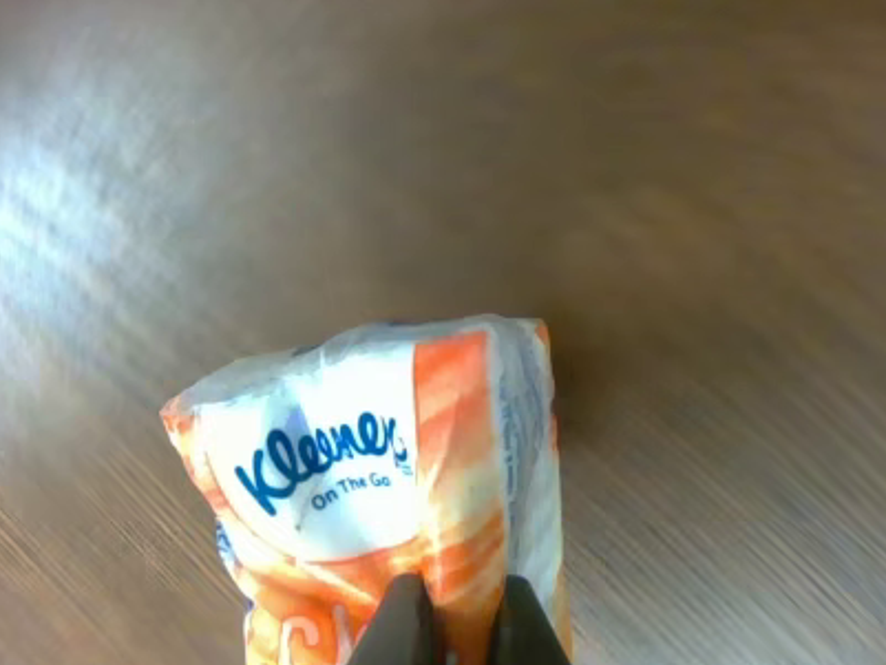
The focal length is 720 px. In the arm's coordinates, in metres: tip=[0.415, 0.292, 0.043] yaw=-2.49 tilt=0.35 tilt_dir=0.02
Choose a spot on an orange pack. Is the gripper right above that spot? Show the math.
Orange pack: pixel (367, 442)
Going straight down, the gripper lands at: (456, 613)
Error right in the image ≈ -0.011 m
Error up in the image ≈ 0.023 m
Image right, in the arm's axes = (cos(yaw), sin(yaw)) = (cos(-2.49), sin(-2.49)) = (-0.795, -0.606)
Image up, in the arm's axes = (-sin(yaw), cos(yaw)) = (0.606, -0.795)
Move = error right · image right + error up · image up = -0.011 · (-0.795, -0.606) + 0.023 · (0.606, -0.795) = (0.023, -0.012) m
Target = tip + move = (0.415, 0.292) + (0.023, -0.012) = (0.438, 0.280) m
Distance to move = √(0.023² + (-0.012)²) = 0.026 m
Lined up (within 0.02 m)? 0.026 ≥ 0.02, so no
